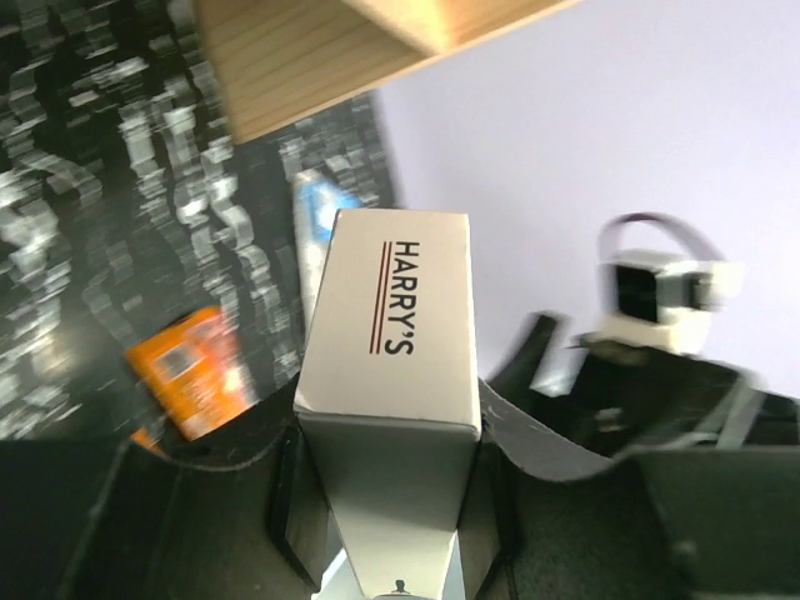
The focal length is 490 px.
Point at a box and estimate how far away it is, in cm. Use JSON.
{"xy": [388, 405], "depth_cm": 8.4}
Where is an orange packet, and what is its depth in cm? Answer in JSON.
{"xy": [190, 365], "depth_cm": 33.7}
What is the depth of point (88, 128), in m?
0.321
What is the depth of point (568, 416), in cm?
31.0
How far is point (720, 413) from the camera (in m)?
0.241
